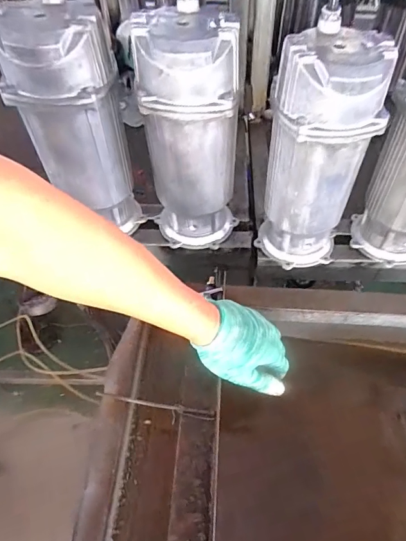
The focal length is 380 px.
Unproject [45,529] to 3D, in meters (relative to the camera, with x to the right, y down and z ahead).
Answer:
(-0.488, 0.808, 1.133)

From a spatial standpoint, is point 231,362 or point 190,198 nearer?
point 231,362

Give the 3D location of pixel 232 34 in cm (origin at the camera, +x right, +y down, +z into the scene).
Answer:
(3.4, -25.6, 45.8)

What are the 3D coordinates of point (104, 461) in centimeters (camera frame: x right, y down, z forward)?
(-12.0, 23.4, 45.0)

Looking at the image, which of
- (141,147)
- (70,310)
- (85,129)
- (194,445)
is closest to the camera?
(194,445)

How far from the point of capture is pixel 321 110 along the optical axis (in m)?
0.439

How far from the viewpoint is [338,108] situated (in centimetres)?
43.6

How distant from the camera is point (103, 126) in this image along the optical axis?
0.534 m

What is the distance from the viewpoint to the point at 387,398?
0.653 meters

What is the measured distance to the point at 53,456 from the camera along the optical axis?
1249mm

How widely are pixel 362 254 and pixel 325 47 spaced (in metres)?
0.324

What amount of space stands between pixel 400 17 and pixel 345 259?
2.043ft

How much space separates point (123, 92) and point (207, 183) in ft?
1.674

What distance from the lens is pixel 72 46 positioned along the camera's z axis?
46.6 cm

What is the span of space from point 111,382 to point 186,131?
0.337 meters

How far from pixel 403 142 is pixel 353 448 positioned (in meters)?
0.495

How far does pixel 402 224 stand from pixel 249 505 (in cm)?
50.7

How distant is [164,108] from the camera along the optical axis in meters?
0.486

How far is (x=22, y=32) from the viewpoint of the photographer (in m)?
0.466

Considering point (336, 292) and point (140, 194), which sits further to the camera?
point (140, 194)

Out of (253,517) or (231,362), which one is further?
(253,517)

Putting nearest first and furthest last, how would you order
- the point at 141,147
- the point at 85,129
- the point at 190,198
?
the point at 85,129
the point at 190,198
the point at 141,147

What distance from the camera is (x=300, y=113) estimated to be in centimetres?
45.7
